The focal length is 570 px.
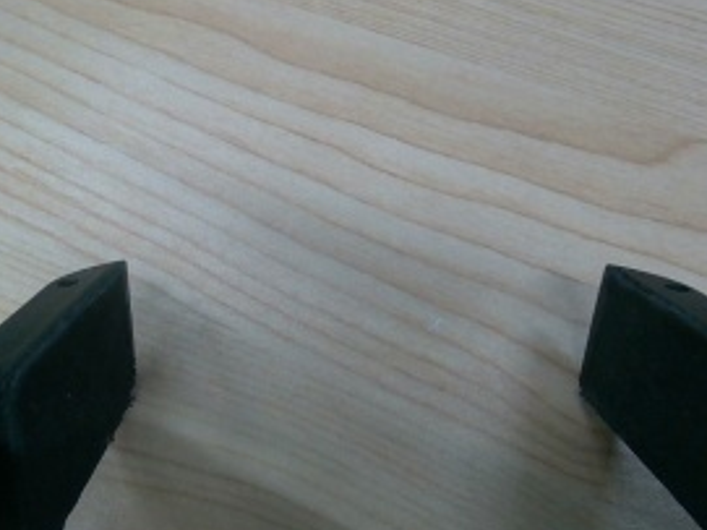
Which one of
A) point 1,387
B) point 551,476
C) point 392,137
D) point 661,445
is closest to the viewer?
point 1,387

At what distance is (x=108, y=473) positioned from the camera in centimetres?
10.5

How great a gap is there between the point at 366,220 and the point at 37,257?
7.2 cm

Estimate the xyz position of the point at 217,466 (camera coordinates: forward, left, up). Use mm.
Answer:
(105, 26, -38)

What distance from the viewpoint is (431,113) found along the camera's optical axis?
5.39 inches

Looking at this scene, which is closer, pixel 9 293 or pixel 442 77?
pixel 9 293

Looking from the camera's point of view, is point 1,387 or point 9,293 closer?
point 1,387

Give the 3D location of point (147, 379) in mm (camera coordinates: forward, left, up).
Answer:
(111, 42, -23)

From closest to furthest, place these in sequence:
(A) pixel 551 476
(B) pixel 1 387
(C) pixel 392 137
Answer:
1. (B) pixel 1 387
2. (A) pixel 551 476
3. (C) pixel 392 137

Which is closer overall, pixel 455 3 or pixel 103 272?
pixel 103 272

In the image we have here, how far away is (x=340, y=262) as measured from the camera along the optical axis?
0.398 feet

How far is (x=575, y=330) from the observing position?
0.392 feet

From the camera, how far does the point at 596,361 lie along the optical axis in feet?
0.314

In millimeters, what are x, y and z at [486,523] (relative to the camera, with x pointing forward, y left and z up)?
(105, -24, -47)

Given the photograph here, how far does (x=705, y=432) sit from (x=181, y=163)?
0.358 feet

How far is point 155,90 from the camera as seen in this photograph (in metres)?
0.136

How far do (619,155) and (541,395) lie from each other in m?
0.060

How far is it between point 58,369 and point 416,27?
12.1 cm

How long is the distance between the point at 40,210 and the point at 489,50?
0.115m

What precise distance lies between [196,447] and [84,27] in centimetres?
11.2

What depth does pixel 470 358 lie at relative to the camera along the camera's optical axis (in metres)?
0.116

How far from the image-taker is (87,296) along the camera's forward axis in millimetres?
77

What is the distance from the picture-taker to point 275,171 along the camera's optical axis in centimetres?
12.9
